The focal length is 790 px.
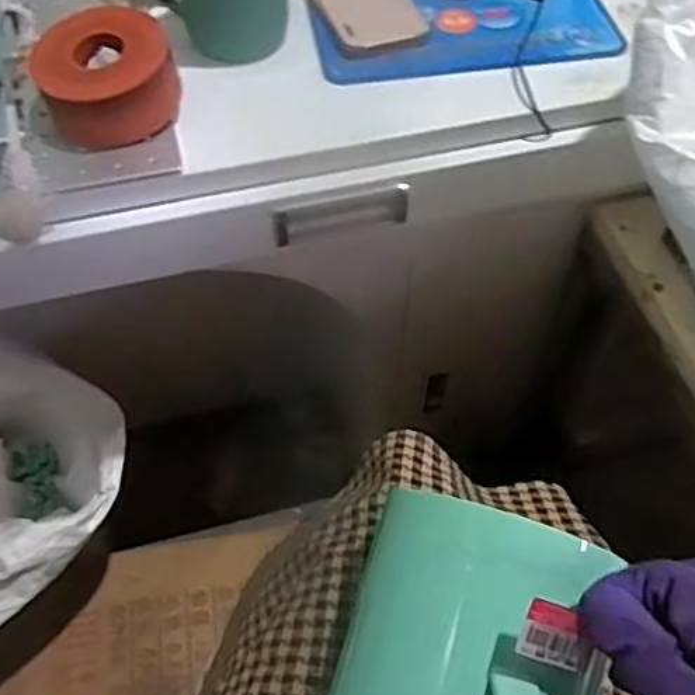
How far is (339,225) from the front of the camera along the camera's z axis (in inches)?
25.02

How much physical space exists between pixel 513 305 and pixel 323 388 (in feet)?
1.736

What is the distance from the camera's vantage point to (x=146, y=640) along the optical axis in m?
0.919

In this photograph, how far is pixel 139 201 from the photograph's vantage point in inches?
22.56

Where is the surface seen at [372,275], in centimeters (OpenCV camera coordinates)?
(2.3, -6.4, 71.0)

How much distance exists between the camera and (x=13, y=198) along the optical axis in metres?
0.522

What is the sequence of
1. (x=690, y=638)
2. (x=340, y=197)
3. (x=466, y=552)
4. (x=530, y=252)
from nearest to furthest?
1. (x=690, y=638)
2. (x=466, y=552)
3. (x=340, y=197)
4. (x=530, y=252)

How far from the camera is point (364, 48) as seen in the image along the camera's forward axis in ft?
2.111

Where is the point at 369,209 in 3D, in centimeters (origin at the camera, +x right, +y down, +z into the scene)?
(1.8, -11.0, 63.2)

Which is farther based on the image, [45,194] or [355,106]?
[355,106]

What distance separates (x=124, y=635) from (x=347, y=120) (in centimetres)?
65.2

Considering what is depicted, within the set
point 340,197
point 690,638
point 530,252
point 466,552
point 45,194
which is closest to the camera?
point 690,638

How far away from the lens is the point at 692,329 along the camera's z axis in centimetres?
63.0

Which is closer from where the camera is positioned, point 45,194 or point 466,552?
point 466,552

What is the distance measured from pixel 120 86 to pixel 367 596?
15.04 inches

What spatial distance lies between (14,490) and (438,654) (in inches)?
28.59

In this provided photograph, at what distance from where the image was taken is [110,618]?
92.9cm

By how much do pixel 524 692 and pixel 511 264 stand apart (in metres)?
0.468

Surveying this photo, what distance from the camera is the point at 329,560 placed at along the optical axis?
1.676 feet

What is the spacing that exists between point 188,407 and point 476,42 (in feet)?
2.009

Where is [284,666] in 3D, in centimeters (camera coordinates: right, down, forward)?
(-3.8, 19.0, 47.3)

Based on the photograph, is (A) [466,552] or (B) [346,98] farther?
(B) [346,98]

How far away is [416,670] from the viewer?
0.396 metres
